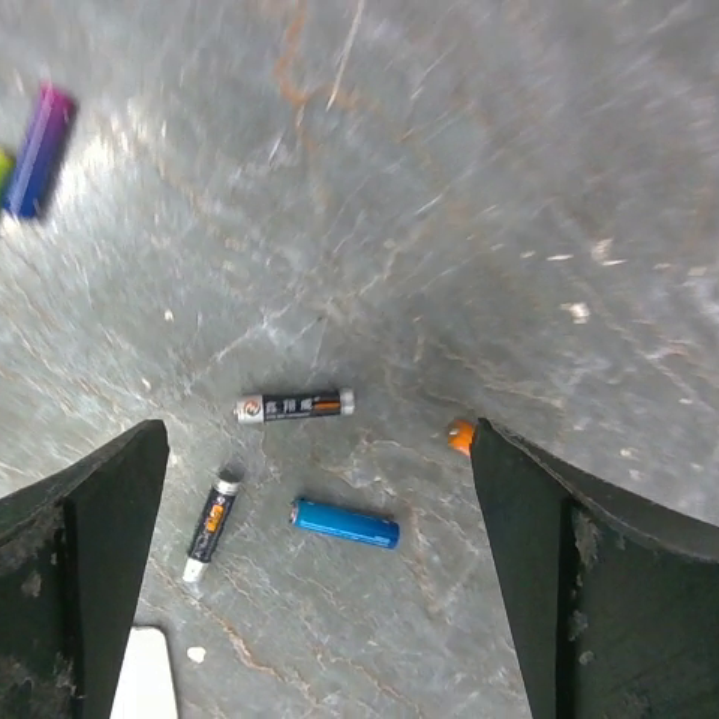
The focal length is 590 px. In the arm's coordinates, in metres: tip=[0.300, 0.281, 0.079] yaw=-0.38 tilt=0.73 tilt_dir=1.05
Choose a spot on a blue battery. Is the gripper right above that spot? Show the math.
Blue battery: at (309, 516)
Going straight down, the gripper lands at: (292, 378)
Gap right in the picture ~ 0.005 m
Gap up in the picture ~ -0.051 m
Picture right, in the arm's axes = (cos(yaw), sin(yaw)) = (cos(-0.38), sin(-0.38)) = (0.929, -0.371)
Picture up, in the arm's axes = (-sin(yaw), cos(yaw)) = (0.371, 0.929)
Move = gap right * picture right + gap up * picture up = 0.005 * (0.929, -0.371) + (-0.051) * (0.371, 0.929) = (-0.014, -0.049) m
Target = tip + move = (0.300, 0.281) + (-0.014, -0.049) = (0.286, 0.232) m
Length of the move = sqrt((-0.014)**2 + (-0.049)**2) = 0.051 m
Lined up (within 0.02 m)? 0.051 >= 0.02, so no
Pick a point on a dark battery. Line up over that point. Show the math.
Dark battery: at (256, 408)
Going straight down, the gripper lands at: (292, 378)
Gap right in the picture ~ -0.013 m
Gap up in the picture ~ -0.011 m
Picture right, in the arm's axes = (cos(yaw), sin(yaw)) = (cos(-0.38), sin(-0.38)) = (0.929, -0.371)
Picture up, in the arm's axes = (-sin(yaw), cos(yaw)) = (0.371, 0.929)
Move = gap right * picture right + gap up * picture up = -0.013 * (0.929, -0.371) + (-0.011) * (0.371, 0.929) = (-0.016, -0.005) m
Target = tip + move = (0.300, 0.281) + (-0.016, -0.005) = (0.284, 0.276) m
Length of the move = sqrt((-0.016)**2 + (-0.005)**2) = 0.017 m
Already lined up (within 0.02 m)? 0.017 < 0.02, so yes
